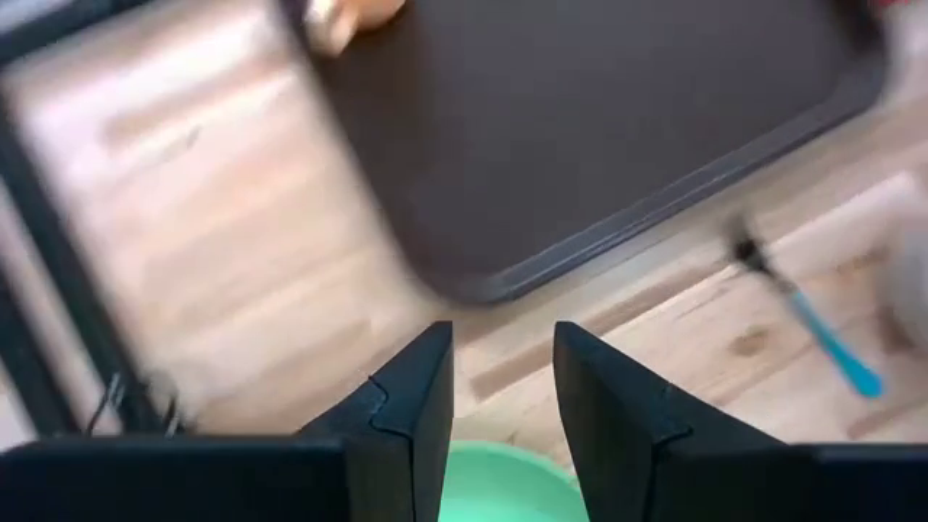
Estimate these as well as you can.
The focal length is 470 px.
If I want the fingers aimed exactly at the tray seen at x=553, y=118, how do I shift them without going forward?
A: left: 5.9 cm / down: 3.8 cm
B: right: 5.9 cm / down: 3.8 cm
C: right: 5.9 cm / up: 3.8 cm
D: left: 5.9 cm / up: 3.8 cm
C: right: 5.9 cm / up: 3.8 cm
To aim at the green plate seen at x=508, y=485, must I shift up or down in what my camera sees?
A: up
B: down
B: down
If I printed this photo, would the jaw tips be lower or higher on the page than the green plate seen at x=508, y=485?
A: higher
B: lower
A: higher
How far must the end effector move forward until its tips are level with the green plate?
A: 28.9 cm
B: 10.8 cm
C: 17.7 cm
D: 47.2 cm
C: 17.7 cm
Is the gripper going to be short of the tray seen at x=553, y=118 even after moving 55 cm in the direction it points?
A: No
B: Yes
A: No
